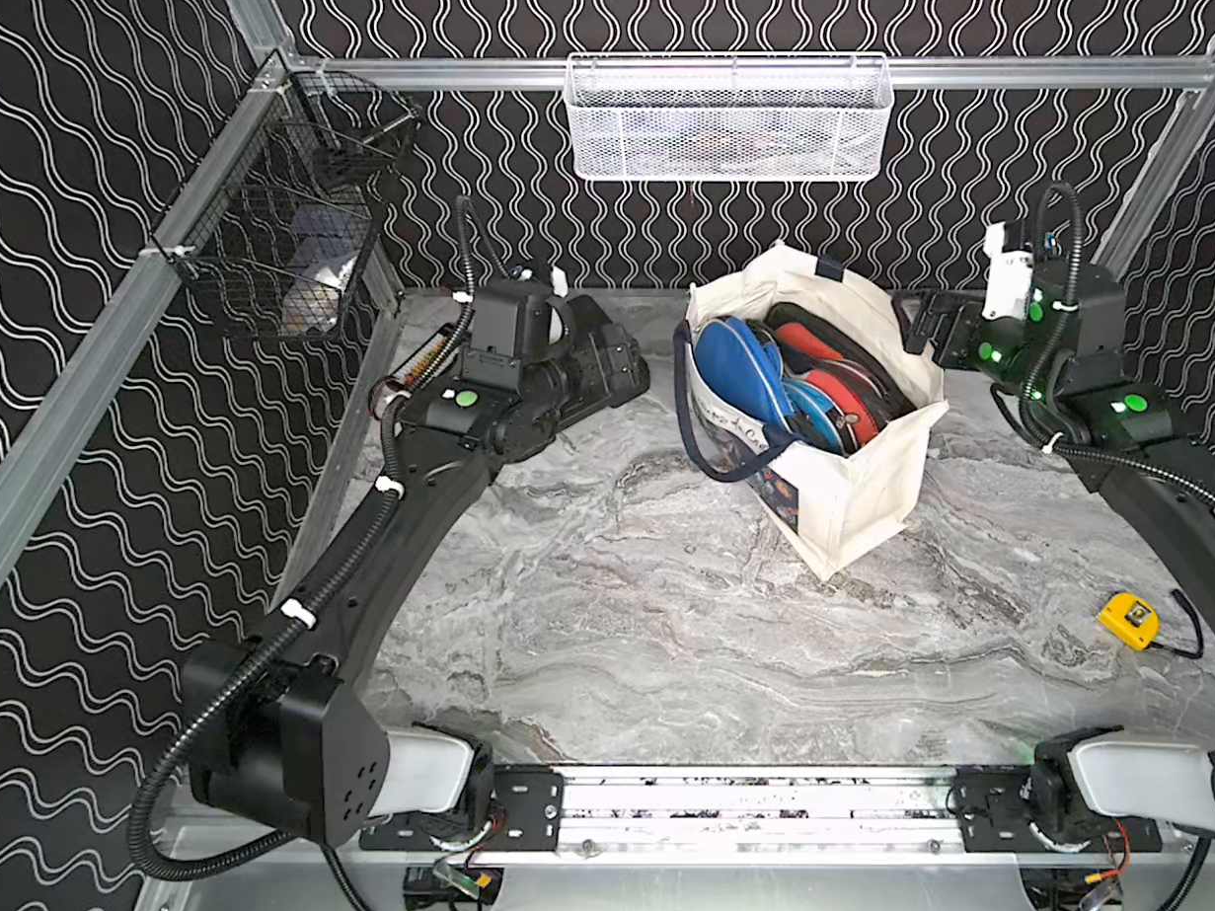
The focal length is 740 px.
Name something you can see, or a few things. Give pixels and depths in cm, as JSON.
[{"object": "red paddle case", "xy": [861, 385], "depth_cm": 88.3}, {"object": "teal paddle case", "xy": [815, 422], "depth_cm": 84.8}, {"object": "royal blue paddle case", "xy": [734, 353], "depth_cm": 85.9}, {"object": "yellow tape measure", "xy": [1124, 620], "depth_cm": 85.3}]
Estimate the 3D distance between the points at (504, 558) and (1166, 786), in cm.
71.9
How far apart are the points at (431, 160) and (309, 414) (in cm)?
40.3
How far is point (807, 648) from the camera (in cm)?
86.9
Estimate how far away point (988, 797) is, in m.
0.765
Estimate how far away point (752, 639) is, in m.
0.877
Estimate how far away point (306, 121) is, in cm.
95.8
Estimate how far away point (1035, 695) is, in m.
0.837
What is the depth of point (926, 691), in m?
0.842
